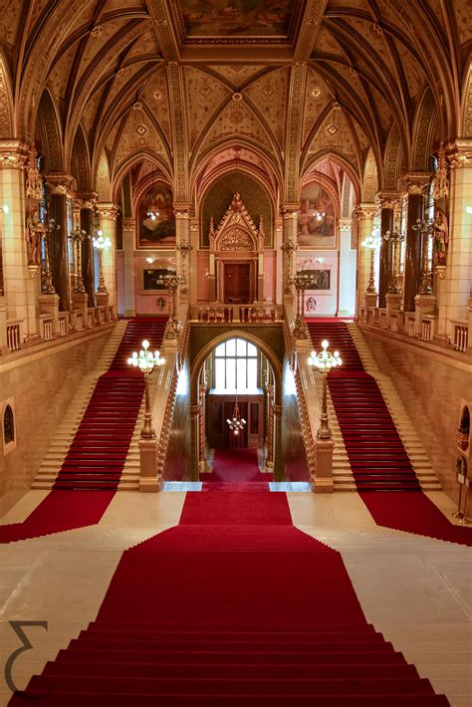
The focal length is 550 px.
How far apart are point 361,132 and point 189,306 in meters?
9.11

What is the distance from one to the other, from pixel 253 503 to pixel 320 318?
568 inches

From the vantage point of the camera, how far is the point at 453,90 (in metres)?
12.5

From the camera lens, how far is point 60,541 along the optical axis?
27.7ft

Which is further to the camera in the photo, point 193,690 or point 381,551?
point 381,551

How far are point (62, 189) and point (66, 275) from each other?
102 inches

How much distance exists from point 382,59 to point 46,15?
30.8ft

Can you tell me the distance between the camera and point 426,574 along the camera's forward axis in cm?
591

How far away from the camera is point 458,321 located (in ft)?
40.3

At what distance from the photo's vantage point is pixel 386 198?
19422 mm

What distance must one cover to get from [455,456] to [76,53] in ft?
47.8

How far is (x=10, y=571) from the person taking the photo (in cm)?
598

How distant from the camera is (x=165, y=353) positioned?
684 inches

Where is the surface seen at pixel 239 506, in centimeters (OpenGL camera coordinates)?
(7, -322, -1166)

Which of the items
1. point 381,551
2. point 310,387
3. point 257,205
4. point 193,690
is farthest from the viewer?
point 257,205

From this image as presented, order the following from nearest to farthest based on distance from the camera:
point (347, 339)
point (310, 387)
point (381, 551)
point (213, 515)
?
point (381, 551) → point (213, 515) → point (310, 387) → point (347, 339)

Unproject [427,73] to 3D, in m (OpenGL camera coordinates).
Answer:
(4.71, 6.88, -13.60)

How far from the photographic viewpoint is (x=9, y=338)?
1180 centimetres

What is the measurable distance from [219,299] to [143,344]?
14.8m

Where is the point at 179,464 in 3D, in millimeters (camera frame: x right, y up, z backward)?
(-1806, -3565, -17781)

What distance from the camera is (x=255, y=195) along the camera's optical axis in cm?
2747

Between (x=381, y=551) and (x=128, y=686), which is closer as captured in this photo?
(x=128, y=686)

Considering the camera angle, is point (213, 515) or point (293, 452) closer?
point (213, 515)
